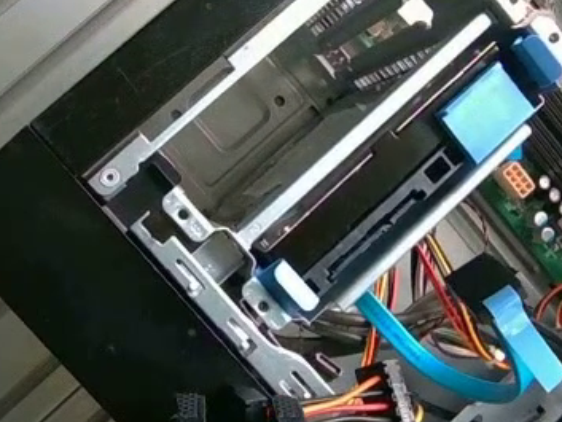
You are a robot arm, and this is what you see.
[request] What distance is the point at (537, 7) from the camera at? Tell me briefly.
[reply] The distance between the lens and the point at (537, 7) is 36 centimeters.
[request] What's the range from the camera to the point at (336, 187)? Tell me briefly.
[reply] From the viewpoint of this photo, the point at (336, 187) is 20 centimeters away.
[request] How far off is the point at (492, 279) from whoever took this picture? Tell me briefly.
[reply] The point at (492, 279) appears at a camera distance of 17 centimeters.
